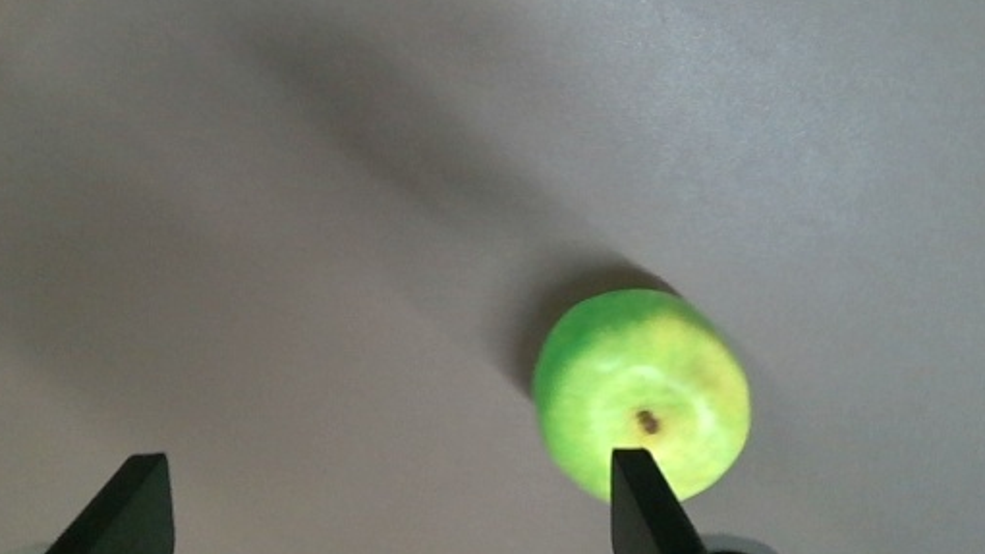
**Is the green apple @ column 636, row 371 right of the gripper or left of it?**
right

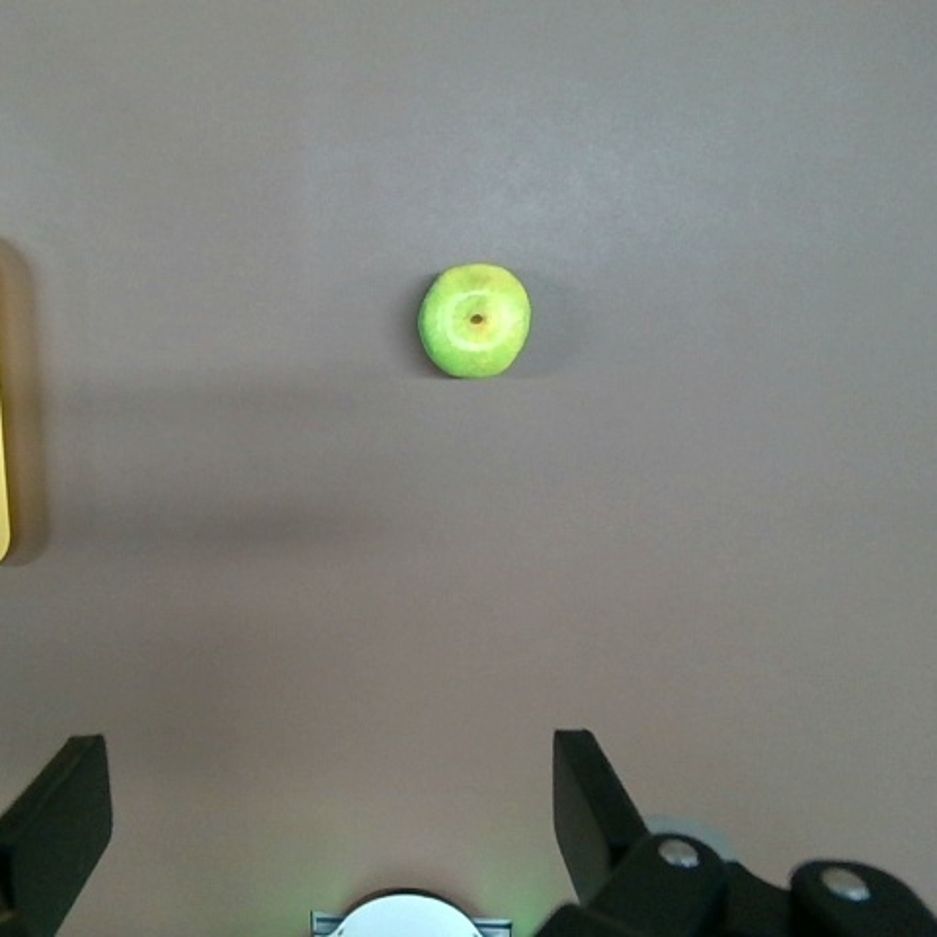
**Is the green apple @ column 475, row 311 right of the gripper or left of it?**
right

